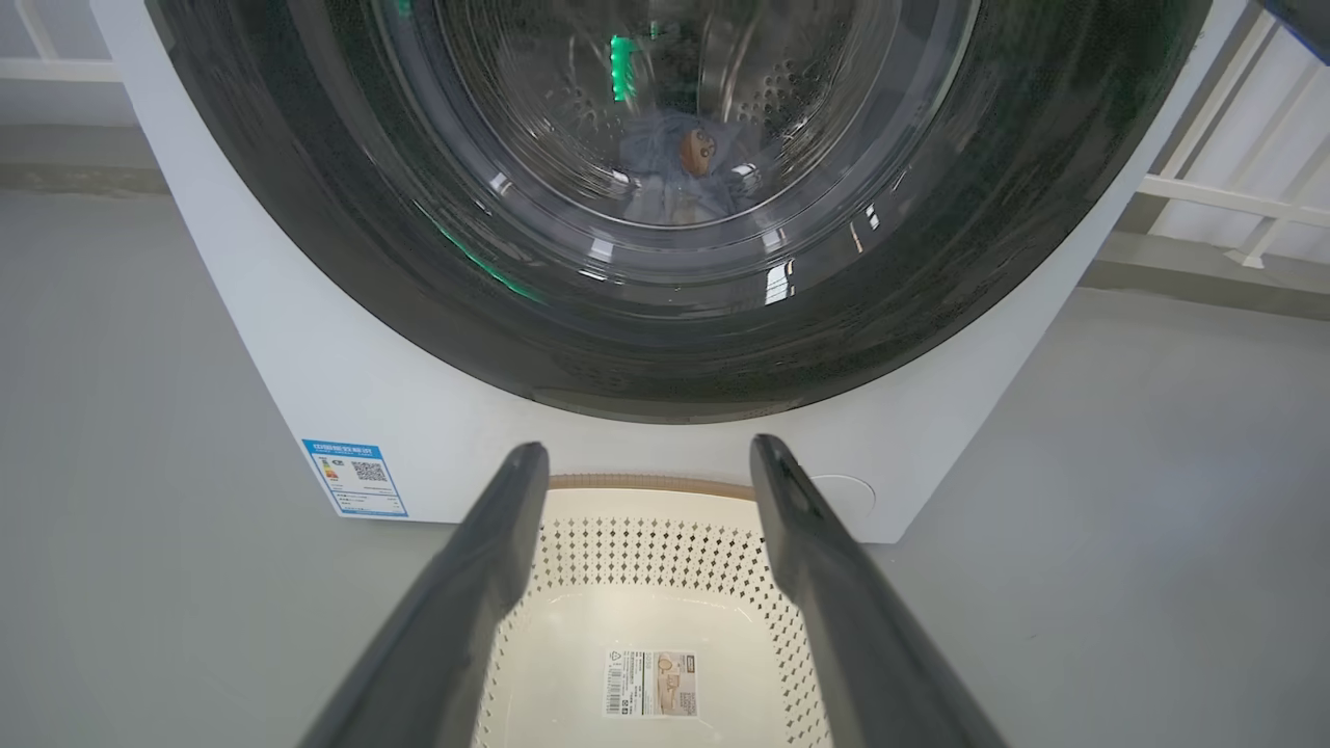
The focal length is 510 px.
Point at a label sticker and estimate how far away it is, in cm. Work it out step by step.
Pixel: (648, 676)
Opposite edges: (605, 683), (696, 683)
Apparent size = 696 - 605 = 91 px
True size ~ 7.6 cm
Depth = focal length * true size / apparent size = 510 * 7.6 / 91 = 42.6 cm
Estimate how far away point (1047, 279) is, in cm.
32.7
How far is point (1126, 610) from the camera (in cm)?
50.8
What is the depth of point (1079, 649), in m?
0.470
